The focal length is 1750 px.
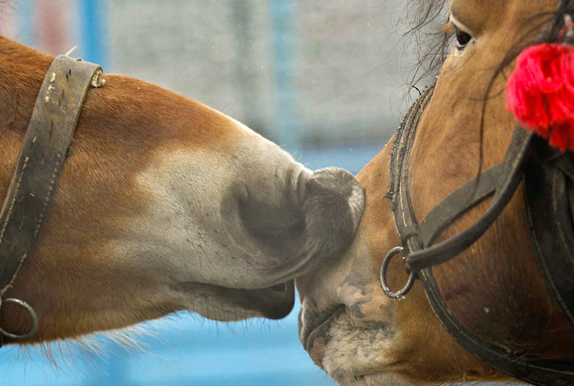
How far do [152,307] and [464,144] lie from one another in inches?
32.3

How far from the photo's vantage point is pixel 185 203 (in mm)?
3248

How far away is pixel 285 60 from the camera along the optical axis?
13.0 metres

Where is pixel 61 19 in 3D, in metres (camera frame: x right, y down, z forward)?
(-1.87, -1.44, 14.49)

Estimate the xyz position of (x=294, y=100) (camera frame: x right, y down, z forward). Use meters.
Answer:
(0.06, -0.74, 13.89)

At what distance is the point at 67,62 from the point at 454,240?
103 cm

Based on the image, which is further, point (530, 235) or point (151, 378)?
point (151, 378)

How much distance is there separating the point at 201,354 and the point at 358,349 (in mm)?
9932

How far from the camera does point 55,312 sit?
3.40m

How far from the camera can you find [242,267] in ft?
10.7

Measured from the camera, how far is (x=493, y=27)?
2.93 metres

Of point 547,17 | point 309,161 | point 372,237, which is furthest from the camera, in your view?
point 309,161

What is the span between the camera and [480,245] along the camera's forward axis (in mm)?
2853

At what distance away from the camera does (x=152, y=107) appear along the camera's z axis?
11.3 ft

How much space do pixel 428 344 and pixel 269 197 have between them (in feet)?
1.37

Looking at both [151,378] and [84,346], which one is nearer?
[84,346]

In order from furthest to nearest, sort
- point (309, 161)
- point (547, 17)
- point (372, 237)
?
1. point (309, 161)
2. point (372, 237)
3. point (547, 17)

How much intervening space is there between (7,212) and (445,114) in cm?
84

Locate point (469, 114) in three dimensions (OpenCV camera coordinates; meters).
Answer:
(0.30, -0.13, 2.90)

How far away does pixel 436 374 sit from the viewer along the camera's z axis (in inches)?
126

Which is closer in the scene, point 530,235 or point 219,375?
point 530,235

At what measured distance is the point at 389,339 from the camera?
3.18 meters

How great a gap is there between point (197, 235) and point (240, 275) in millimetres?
110
